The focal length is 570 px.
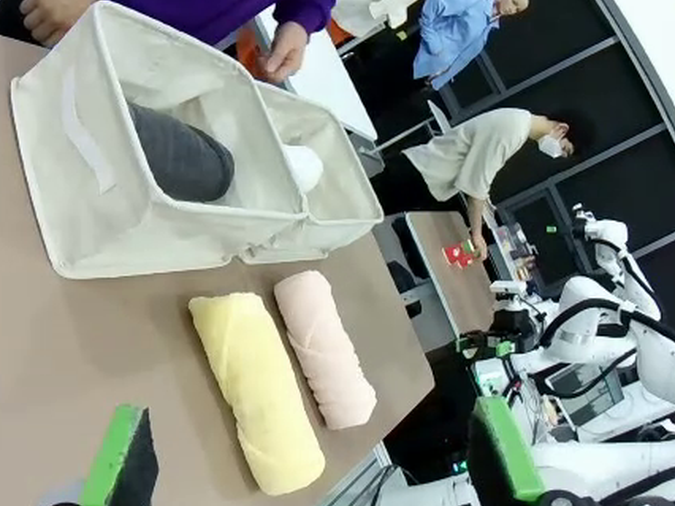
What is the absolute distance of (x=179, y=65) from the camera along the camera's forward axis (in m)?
0.61

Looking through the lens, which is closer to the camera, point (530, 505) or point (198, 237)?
point (530, 505)

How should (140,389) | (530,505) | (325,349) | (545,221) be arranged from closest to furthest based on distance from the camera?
(530,505) < (140,389) < (325,349) < (545,221)

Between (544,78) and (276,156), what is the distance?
12.230 feet

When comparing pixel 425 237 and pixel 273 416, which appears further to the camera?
pixel 425 237

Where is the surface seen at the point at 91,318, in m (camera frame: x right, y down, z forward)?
(-0.220, 0.058, 0.479)

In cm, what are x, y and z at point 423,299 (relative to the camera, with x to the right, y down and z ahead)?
(34.2, 18.1, 225.1)

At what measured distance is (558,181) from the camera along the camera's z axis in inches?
153.52

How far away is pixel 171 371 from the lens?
0.54m

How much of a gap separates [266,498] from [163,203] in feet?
1.13

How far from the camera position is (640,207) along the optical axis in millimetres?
3613

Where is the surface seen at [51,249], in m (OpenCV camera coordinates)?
(-0.251, -0.003, 0.464)

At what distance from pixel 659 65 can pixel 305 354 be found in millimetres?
3679

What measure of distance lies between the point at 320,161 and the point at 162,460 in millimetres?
617

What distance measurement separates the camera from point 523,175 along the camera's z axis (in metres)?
4.03

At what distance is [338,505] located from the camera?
0.96m

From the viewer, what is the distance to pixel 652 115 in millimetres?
3512

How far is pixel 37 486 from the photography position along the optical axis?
0.36 m

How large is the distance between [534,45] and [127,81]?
393.2cm

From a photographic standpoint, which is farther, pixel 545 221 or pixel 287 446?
pixel 545 221

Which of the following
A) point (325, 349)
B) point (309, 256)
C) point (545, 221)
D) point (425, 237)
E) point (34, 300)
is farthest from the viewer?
point (545, 221)

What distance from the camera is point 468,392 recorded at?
81.24 inches

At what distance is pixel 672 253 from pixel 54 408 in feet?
13.21
